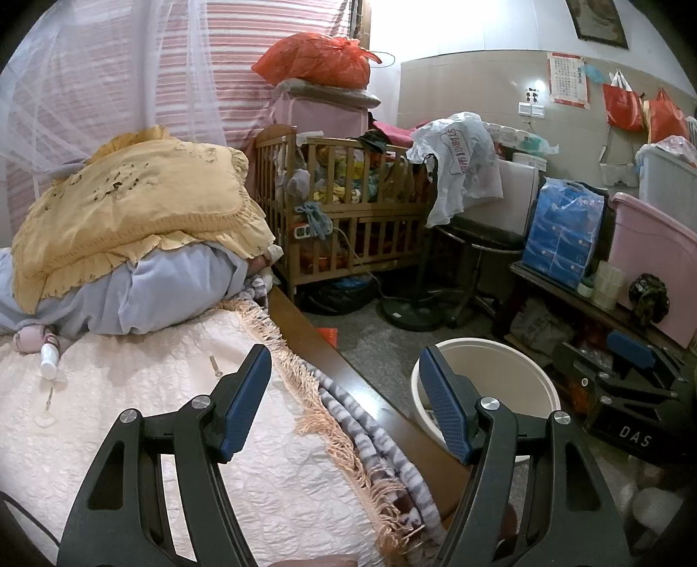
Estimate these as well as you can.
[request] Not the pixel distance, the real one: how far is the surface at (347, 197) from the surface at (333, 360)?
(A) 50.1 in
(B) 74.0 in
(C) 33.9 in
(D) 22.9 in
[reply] (C) 33.9 in
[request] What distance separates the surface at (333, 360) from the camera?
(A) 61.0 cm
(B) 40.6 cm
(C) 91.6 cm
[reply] (B) 40.6 cm
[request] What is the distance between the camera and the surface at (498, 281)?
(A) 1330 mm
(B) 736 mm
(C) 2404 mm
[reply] (A) 1330 mm
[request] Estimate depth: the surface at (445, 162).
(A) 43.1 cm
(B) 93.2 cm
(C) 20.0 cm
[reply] (B) 93.2 cm
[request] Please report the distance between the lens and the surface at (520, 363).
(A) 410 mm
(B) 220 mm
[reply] (A) 410 mm
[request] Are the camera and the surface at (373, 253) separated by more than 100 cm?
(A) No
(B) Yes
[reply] (B) Yes
